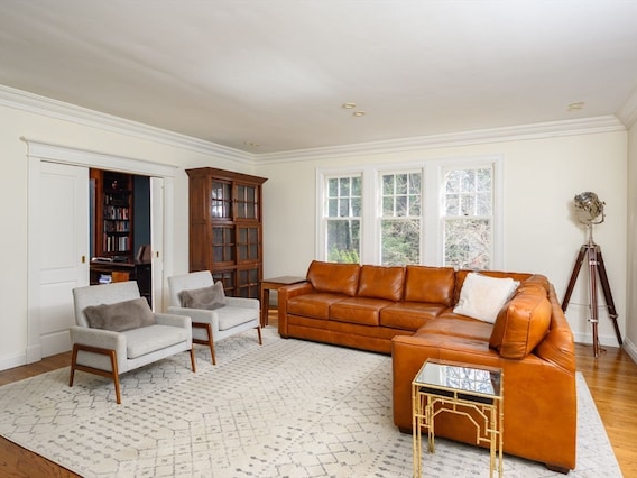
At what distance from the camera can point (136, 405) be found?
2.97 m

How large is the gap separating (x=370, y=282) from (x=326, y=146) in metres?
2.36

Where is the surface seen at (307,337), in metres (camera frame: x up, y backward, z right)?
(-1.16, -4.68, -0.12)

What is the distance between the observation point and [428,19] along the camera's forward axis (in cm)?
241

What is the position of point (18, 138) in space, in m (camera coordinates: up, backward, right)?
(0.96, -3.82, -2.88)

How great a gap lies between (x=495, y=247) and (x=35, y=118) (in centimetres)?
535

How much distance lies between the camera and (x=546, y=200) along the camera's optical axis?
4808 millimetres

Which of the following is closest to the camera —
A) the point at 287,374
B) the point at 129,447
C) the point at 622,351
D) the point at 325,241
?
the point at 129,447

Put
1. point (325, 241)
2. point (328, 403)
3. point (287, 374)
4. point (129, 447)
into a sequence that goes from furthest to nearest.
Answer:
point (325, 241)
point (287, 374)
point (328, 403)
point (129, 447)

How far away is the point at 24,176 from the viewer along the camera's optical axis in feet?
12.7

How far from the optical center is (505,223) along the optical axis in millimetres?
5028

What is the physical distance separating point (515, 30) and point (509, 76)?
0.84m

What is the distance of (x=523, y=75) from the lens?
10.8 feet

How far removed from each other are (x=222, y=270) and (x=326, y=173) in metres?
2.21

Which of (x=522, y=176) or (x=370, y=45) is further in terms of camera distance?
(x=522, y=176)

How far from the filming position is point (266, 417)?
2.77 m

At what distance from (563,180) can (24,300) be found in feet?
19.7

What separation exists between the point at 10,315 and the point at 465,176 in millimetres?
5384

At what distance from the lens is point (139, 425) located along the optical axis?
8.75ft

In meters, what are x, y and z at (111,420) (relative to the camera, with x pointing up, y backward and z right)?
(-1.25, -2.74, -1.43)

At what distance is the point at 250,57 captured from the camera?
2.96 m

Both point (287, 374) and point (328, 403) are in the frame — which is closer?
point (328, 403)
